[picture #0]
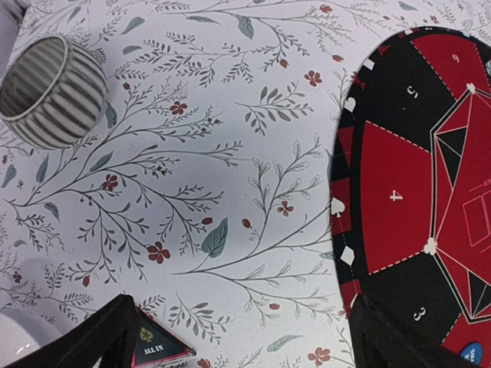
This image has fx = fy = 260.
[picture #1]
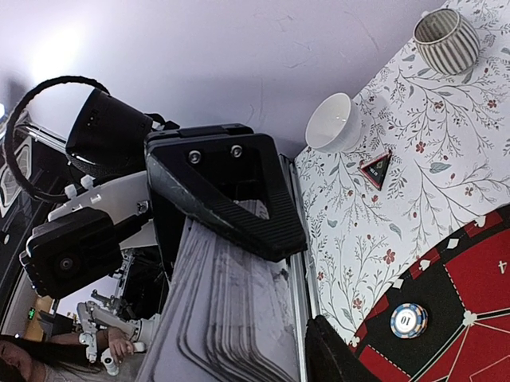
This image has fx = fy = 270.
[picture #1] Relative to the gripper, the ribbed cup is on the right.
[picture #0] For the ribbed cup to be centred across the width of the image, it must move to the right.
